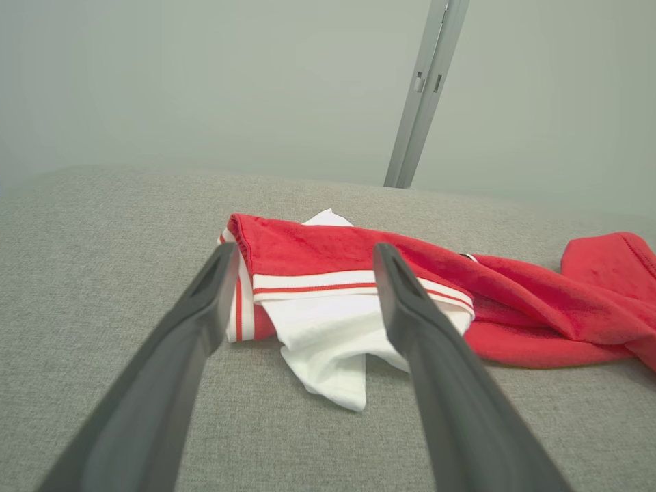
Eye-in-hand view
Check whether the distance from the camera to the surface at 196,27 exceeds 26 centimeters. yes
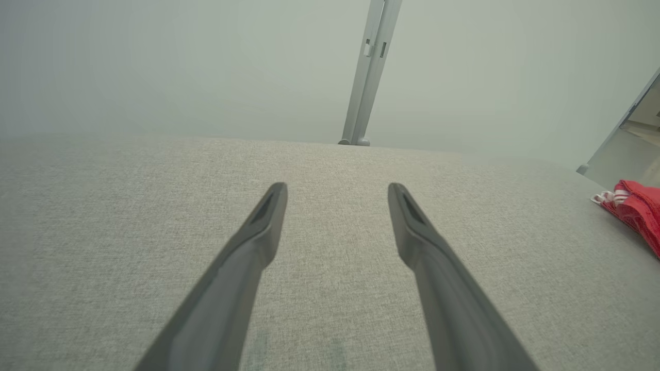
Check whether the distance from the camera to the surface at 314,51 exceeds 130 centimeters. no
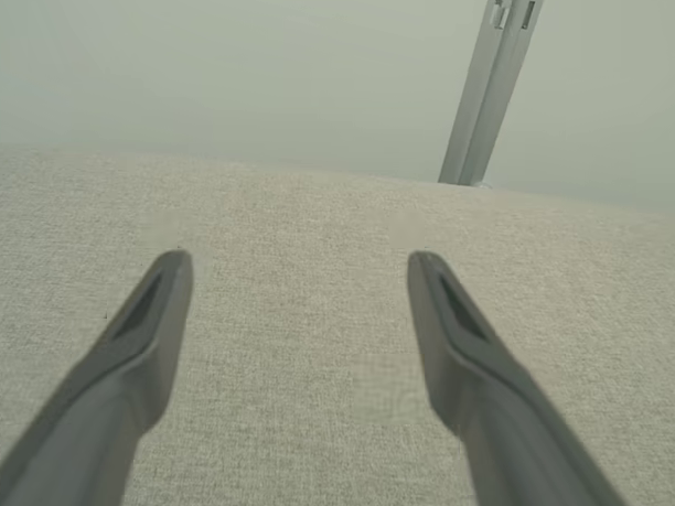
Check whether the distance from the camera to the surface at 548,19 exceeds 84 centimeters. no
